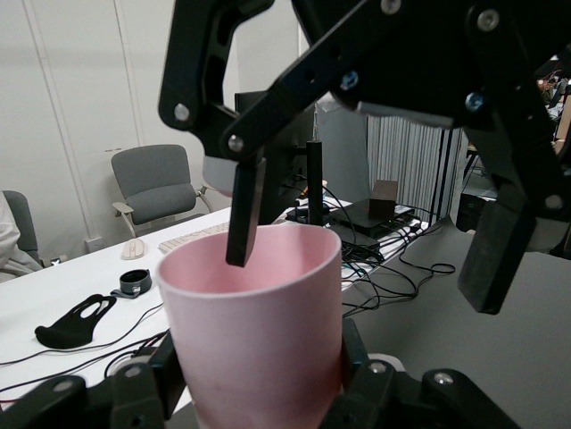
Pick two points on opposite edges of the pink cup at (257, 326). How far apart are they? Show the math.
Actual size ≈ 5.7 cm
Edges: (170, 328), (341, 325)
Size in the image = √((341 − 170)² + (328 − 325)²) = 171 px
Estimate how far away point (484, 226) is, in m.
0.140
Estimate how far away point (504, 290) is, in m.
0.132
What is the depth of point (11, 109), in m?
1.665
